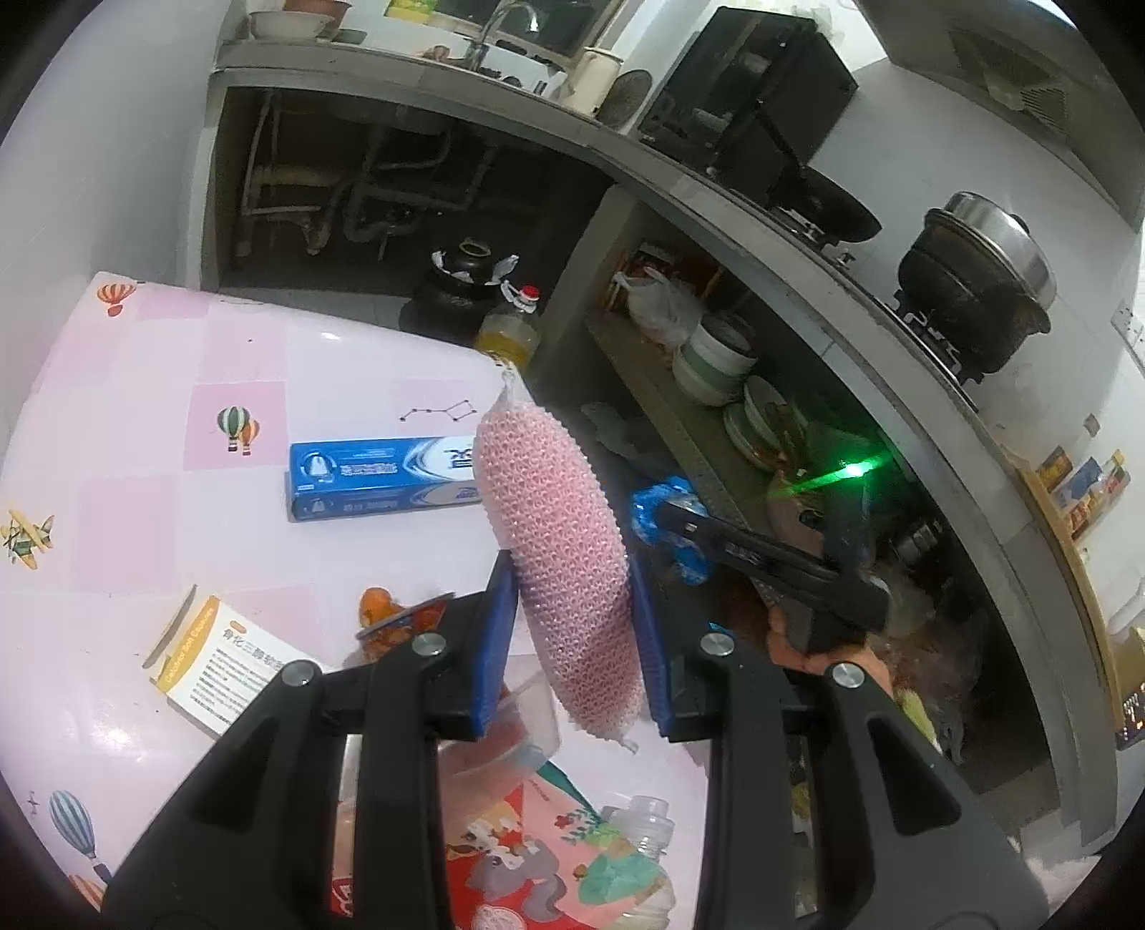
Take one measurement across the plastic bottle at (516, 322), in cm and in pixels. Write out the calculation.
Physical size ~ 13.5 cm
Opposite edges: (491, 310), (539, 333)
Size in pixels = sqrt((539 - 491)**2 + (333 - 310)**2) = 53 px
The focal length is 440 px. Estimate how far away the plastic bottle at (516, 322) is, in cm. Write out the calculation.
Depth = focal length * physical size / size in pixels = 440 * 13.5 / 53 = 112.1 cm
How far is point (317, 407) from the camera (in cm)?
33.7
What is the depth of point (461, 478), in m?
0.324
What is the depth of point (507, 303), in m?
1.043
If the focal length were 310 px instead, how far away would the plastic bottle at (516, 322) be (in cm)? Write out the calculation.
Depth = focal length * physical size / size in pixels = 310 * 13.5 / 53 = 79.0 cm
